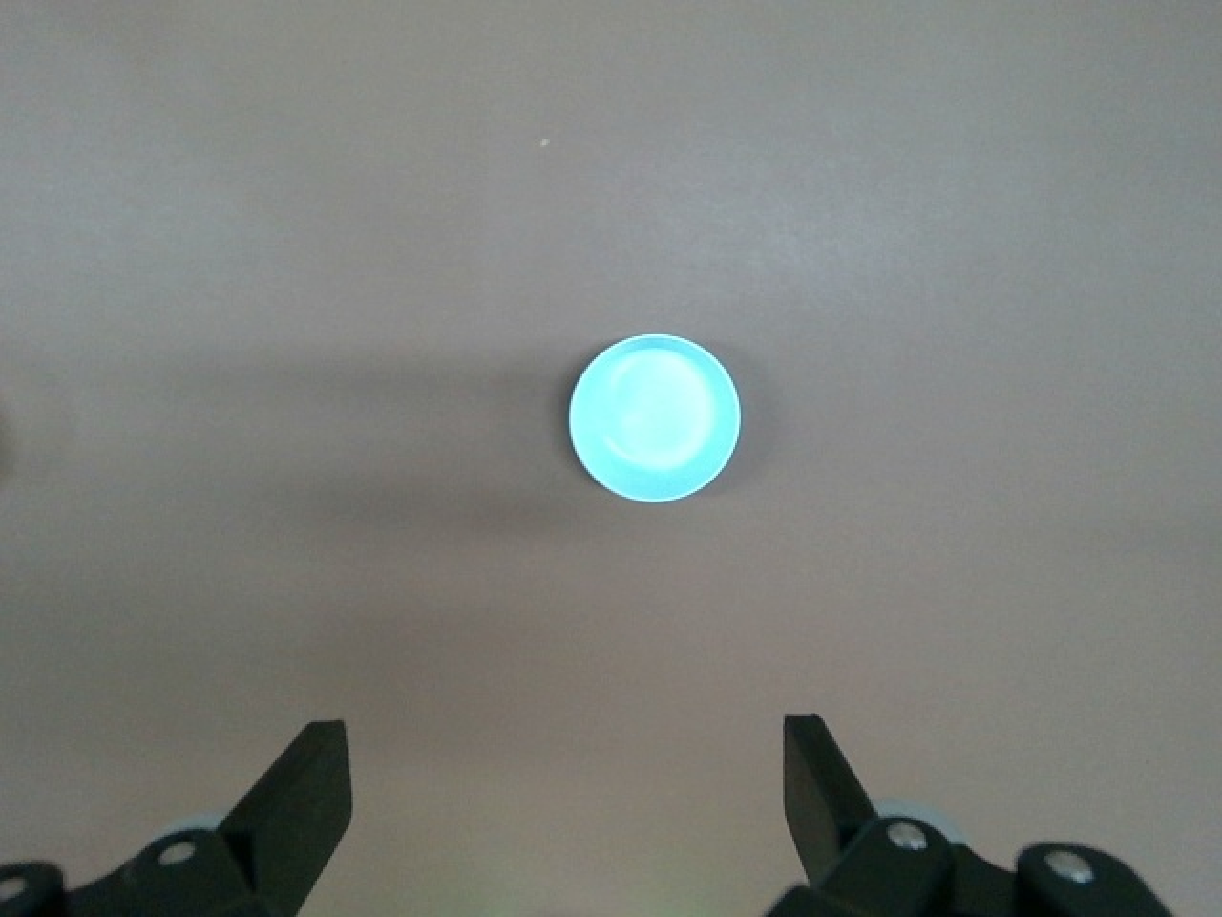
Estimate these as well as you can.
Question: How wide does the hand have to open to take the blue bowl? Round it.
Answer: 0.12 m.

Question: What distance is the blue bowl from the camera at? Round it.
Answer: 0.56 m.

